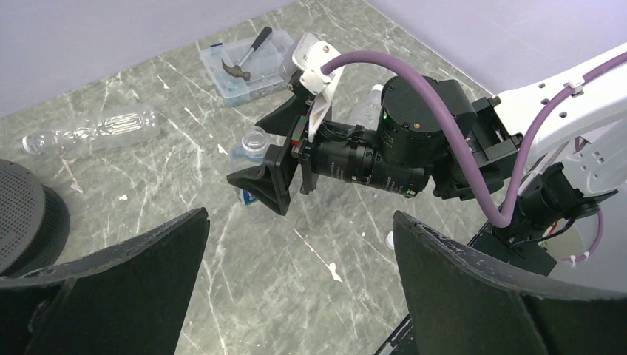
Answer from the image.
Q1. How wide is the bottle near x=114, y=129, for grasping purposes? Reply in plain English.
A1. The real width of the bottle near x=114, y=129 is roughly 6.7cm.

